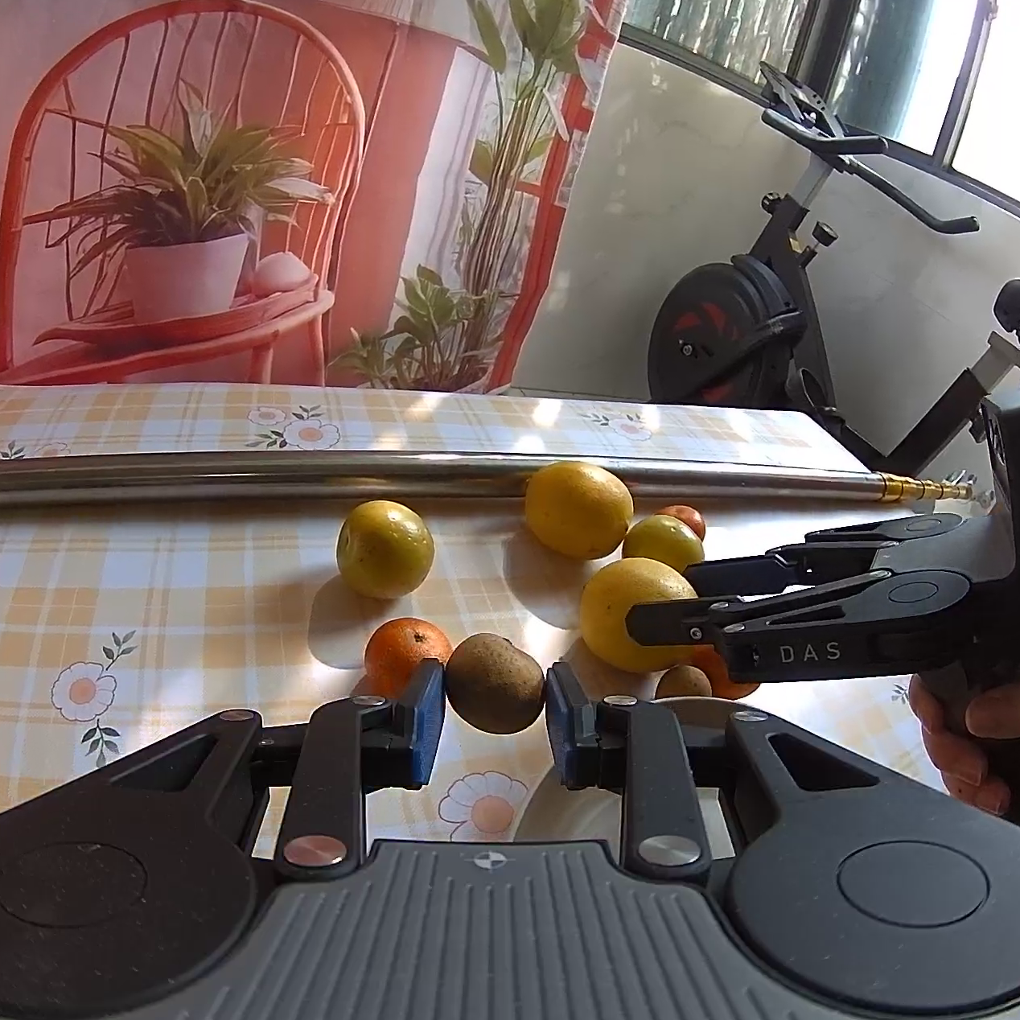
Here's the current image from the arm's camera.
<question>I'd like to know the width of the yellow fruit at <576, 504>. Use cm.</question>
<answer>6.0 cm</answer>
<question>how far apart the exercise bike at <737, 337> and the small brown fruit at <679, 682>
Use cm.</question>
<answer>117.0 cm</answer>
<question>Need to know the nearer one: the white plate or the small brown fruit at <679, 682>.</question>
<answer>the white plate</answer>
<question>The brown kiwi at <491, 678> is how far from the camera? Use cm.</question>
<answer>14.2 cm</answer>
